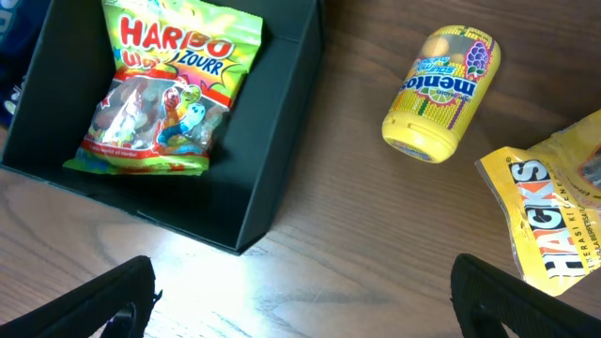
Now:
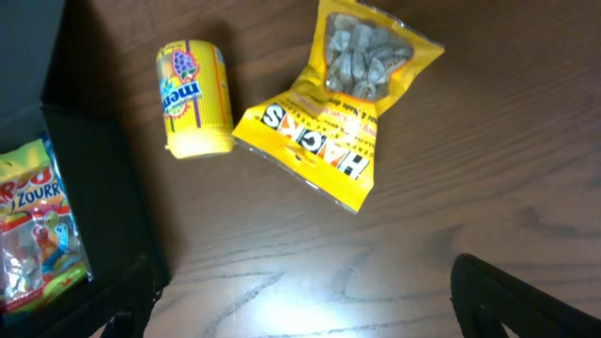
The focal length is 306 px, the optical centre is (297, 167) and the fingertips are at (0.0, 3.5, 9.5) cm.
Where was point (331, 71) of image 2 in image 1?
[595, 165]
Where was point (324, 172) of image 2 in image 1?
[531, 252]
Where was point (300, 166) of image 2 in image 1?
[518, 234]
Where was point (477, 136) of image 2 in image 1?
out of view
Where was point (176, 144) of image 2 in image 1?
[407, 126]
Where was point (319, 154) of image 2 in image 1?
[535, 232]
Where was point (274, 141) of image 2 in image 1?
[511, 194]
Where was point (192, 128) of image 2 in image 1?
[443, 125]
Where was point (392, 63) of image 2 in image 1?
out of view
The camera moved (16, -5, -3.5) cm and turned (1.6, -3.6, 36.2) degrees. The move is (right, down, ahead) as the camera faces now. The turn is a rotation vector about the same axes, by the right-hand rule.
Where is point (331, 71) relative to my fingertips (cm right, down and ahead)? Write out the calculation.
Same point in image 1: (595, 165)
Lens distortion: small
Corrected for the turn = (595, 165) rotated by (-1.6, 3.6, -36.2) degrees = (570, -18)
Shift in x = 570 - 331 = 239 px
Pixels from centre = 570 - 297 = 273 px
Depth = (focal length * move right - pixels from centre * move ahead) / shift = (306 * 16 - 273 * (-3.5)) / 239 = (4896 - (-955.5)) / 239 = 5851.5 / 239 = 24.5 cm
Right of the camera = (x - centre x) * depth / focal length = (331 - 297) * 24.5 / 306 = 2.7 cm
Down from the camera = (y - centre y) * depth / focal length = (71 - 167) * 24.5 / 306 = -7.7 cm
From the fingertips = (right, down, depth) - fingertips = (2.7, -7.7, 24.5) - (0.0, 3.5, 9.5) = (2.7, -11.2, 15.0) cm
Is that point where the fingertips would close? no
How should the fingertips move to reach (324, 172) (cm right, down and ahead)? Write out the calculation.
Same point in image 1: (531, 252)
Lens distortion: small
Corrected for the turn = (531, 252) rotated by (-1.6, 3.6, -36.2) degrees = (571, 96)
Shift in x = 571 - 324 = 247 px
Pixels from centre = 571 - 297 = 274 px
Depth = (focal length * move right - pixels from centre * move ahead) / shift = (306 * 16 - 274 * (-3.5)) / 247 = (4896 - (-959)) / 247 = 5855 / 247 = 23.7 cm
Right of the camera = (x - centre x) * depth / focal length = (324 - 297) * 23.7 / 306 = 2.1 cm
Down from the camera = (y - centre y) * depth / focal length = (172 - 167) * 23.7 / 306 = 0.4 cm
From the fingertips = (right, down, depth) - fingertips = (2.1, 0.4, 23.7) - (0.0, 3.5, 9.5) = (2.1, -3.1, 14.2) cm
Is that point where the fingertips would close? no
